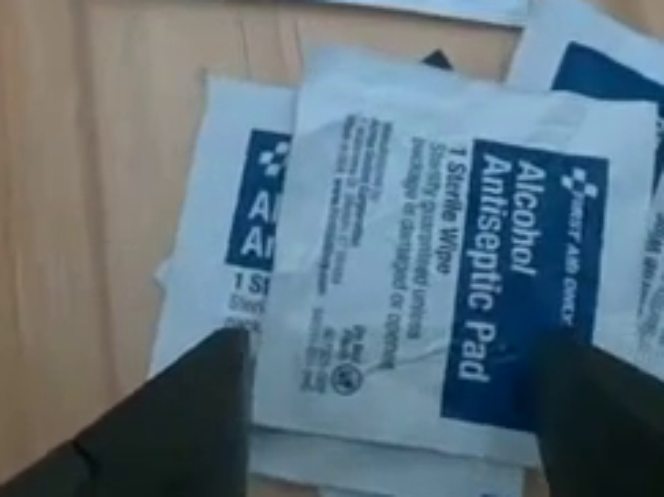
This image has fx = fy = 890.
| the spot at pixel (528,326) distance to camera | 0.116 meters |
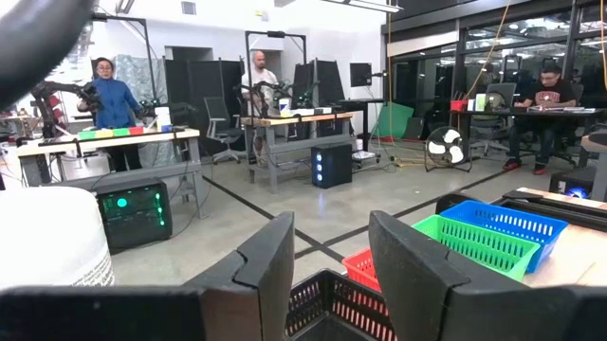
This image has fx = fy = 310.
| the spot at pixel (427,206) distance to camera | 3.072 meters |
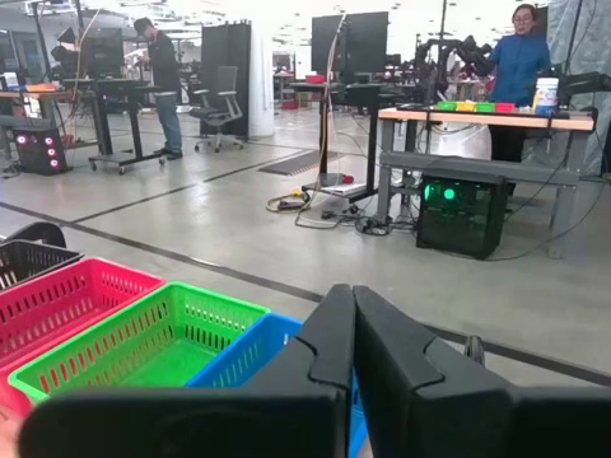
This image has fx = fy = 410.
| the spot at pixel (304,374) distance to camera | 0.061 meters |
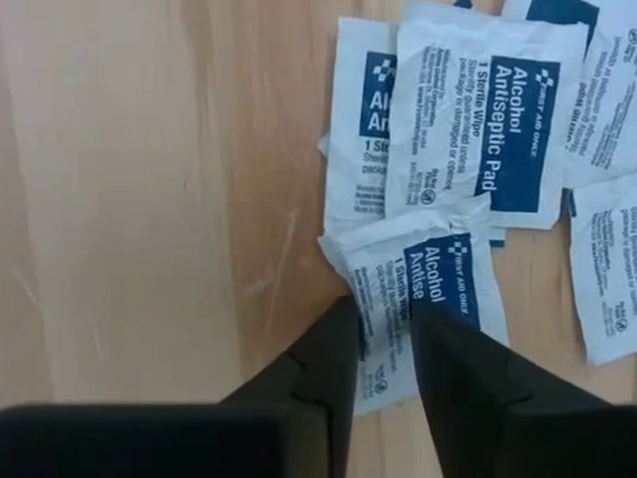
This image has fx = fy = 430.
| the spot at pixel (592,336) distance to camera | 0.111 meters |
